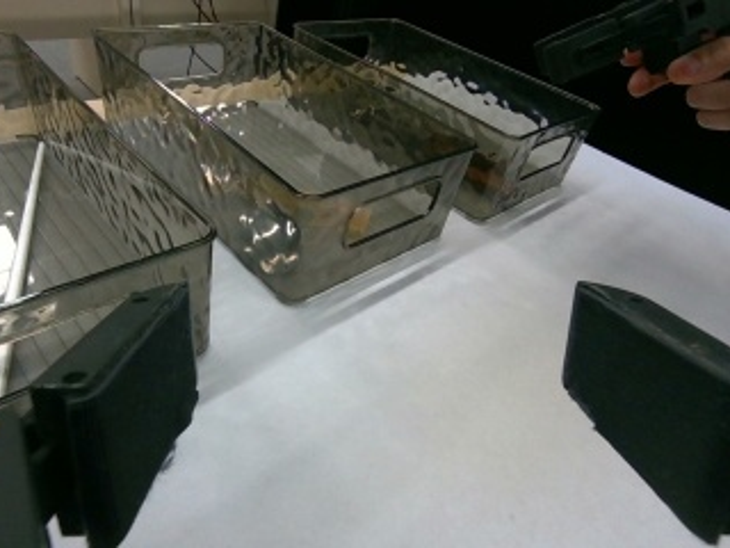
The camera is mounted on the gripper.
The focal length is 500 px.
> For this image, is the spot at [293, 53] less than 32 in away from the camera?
yes
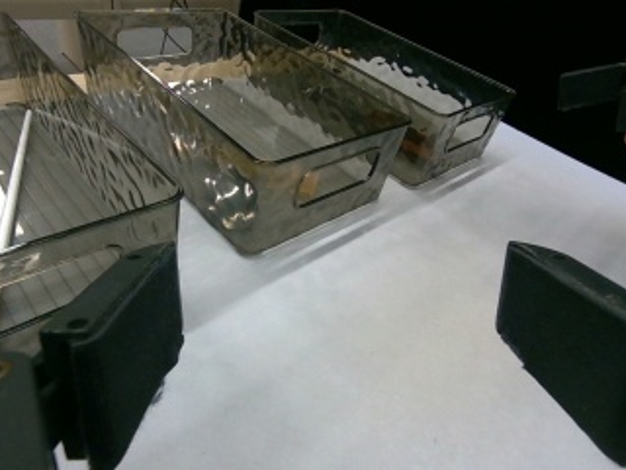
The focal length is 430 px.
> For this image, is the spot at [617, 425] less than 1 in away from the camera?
no
